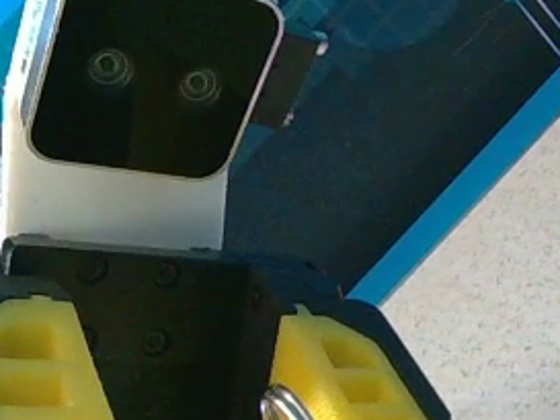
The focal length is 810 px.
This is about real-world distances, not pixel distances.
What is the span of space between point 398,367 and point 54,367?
0.219 feet

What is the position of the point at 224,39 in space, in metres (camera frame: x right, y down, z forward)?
(-0.011, -0.033, 0.158)

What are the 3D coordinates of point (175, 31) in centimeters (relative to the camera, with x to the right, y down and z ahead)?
(-2.0, -3.4, 15.3)

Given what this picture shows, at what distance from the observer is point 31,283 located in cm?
14.9

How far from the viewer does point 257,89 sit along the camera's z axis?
0.167 meters

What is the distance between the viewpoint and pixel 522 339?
0.578 meters

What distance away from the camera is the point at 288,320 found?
6.32 inches

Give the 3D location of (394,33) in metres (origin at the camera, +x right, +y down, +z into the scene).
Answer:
(0.112, -0.171, 0.772)

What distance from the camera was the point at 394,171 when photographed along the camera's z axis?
2.655 ft

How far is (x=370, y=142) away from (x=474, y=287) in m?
0.202

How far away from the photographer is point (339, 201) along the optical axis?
0.803 metres

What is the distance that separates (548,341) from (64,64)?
0.482 metres

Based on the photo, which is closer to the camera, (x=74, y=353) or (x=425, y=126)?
(x=74, y=353)

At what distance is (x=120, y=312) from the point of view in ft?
0.546

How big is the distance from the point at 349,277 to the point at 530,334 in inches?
10.86

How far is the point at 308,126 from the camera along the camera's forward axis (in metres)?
0.775

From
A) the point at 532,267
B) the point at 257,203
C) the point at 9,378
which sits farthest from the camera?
the point at 257,203

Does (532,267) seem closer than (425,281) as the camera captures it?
Yes

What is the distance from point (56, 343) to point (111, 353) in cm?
3.7

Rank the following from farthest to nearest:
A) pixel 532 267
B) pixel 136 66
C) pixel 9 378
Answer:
pixel 532 267
pixel 136 66
pixel 9 378

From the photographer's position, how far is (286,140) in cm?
77.4
